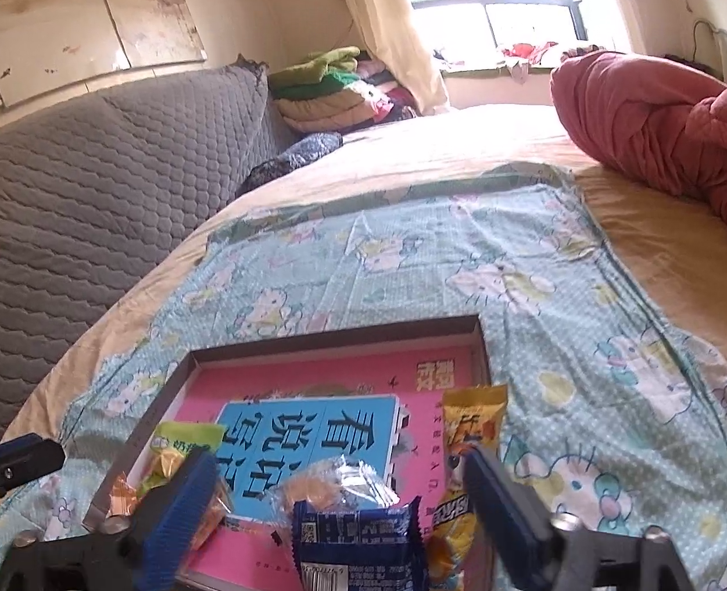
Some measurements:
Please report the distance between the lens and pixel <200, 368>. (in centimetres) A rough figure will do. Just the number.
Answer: 36
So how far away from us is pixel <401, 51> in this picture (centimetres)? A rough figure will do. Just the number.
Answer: 201
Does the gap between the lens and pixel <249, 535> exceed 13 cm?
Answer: Yep.
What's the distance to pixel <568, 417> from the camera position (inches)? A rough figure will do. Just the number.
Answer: 8
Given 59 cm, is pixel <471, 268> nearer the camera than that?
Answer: Yep.
